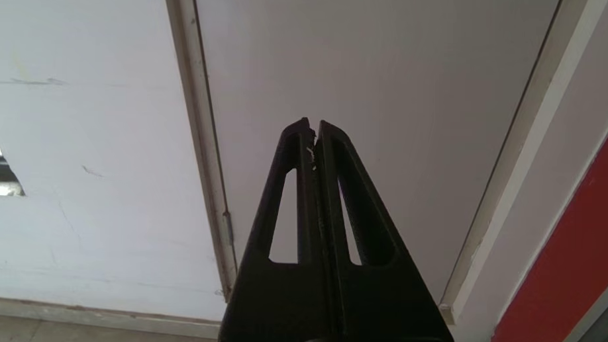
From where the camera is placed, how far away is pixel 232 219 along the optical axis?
0.939m

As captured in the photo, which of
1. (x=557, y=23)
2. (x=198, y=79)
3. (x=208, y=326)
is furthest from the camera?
(x=208, y=326)

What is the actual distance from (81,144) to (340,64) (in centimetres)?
49.7

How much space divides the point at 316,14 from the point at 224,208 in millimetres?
463

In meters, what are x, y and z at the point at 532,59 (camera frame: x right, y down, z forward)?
(0.335, -0.165, 0.649)

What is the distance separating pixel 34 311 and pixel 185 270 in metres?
0.548

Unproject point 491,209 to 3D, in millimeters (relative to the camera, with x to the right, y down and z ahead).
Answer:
(356, 72, 849)

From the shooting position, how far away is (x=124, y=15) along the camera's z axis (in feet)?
2.000

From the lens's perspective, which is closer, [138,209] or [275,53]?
[275,53]

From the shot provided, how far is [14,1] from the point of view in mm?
601

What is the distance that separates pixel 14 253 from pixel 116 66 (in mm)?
681

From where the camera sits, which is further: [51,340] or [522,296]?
[51,340]

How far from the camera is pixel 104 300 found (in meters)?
1.146

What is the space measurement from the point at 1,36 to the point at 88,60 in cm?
13.9

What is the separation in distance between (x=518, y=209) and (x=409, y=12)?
1.363 feet

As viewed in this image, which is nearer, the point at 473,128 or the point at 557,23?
the point at 557,23

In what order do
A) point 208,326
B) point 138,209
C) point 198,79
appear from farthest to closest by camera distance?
1. point 208,326
2. point 138,209
3. point 198,79

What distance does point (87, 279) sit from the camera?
108.4 cm

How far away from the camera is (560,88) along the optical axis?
2.127 feet

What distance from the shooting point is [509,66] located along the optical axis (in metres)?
0.659

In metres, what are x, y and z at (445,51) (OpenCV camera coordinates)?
(0.210, -0.179, 0.650)

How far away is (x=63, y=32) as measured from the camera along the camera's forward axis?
24.80 inches

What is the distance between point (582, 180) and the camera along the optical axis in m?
0.733
